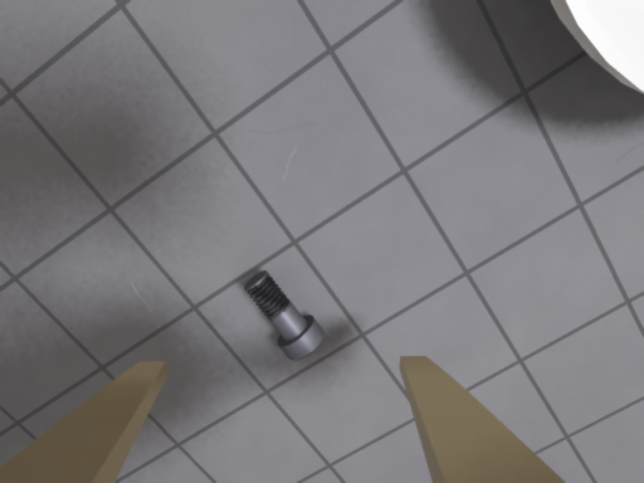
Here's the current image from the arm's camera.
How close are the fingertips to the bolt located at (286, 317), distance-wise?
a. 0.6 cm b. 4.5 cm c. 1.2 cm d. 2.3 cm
d
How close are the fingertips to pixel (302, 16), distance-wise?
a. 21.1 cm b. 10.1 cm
b
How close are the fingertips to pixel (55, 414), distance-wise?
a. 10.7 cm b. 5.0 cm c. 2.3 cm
a
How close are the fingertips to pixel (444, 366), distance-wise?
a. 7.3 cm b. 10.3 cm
a
